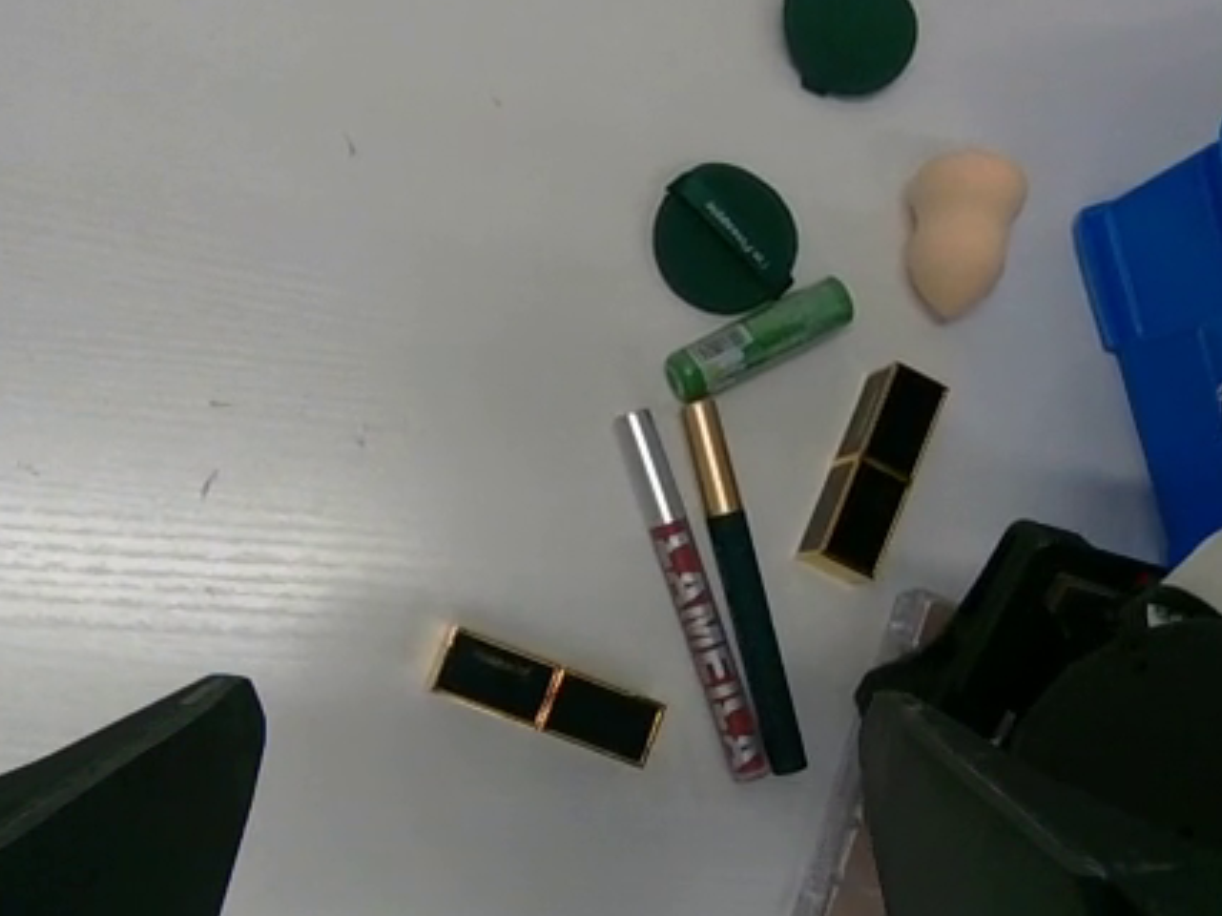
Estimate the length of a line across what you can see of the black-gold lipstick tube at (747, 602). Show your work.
Real size ≈ 13.1 cm
Opposite edges: (697, 401), (789, 770)
Apparent size = √((789 − 697)² + (770 − 401)²) = 380 px
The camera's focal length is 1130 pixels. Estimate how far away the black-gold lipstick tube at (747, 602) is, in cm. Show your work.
Depth = focal length × real size / apparent size = 1130 × 13.1 / 380 = 39.0 cm
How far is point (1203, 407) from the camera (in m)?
0.39
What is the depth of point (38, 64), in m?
0.35
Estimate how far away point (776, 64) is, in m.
0.40
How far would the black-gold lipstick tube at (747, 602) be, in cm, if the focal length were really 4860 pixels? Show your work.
Depth = focal length × real size / apparent size = 4860 × 13.1 / 380 = 167.5 cm
